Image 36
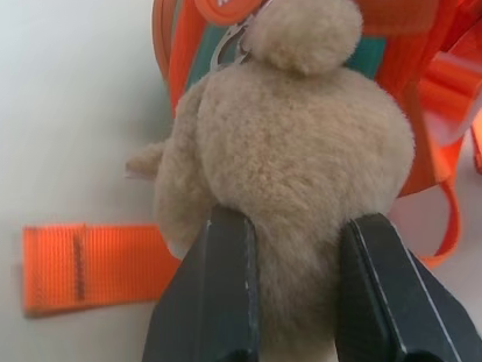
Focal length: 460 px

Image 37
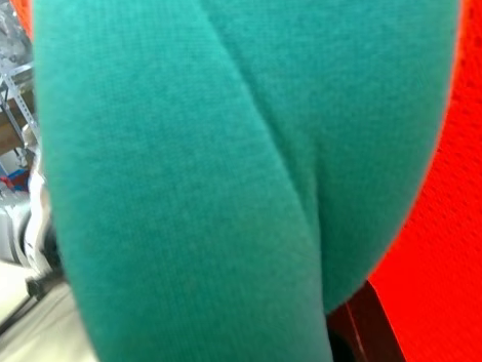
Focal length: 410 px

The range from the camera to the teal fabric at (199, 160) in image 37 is 50 mm.
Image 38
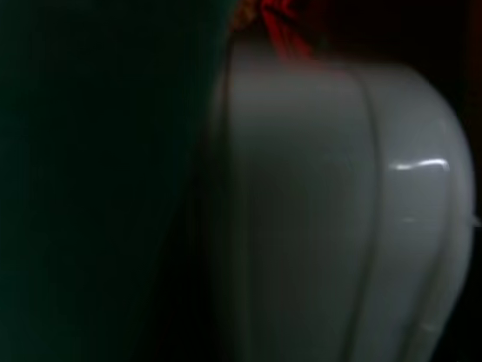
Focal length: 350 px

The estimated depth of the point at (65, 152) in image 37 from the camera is 53 mm.
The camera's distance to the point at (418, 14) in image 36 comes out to 107 mm.
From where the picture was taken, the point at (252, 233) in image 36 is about 77 mm away.
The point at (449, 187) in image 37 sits 138 mm from the camera.
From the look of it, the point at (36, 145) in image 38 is 59 mm from the camera.
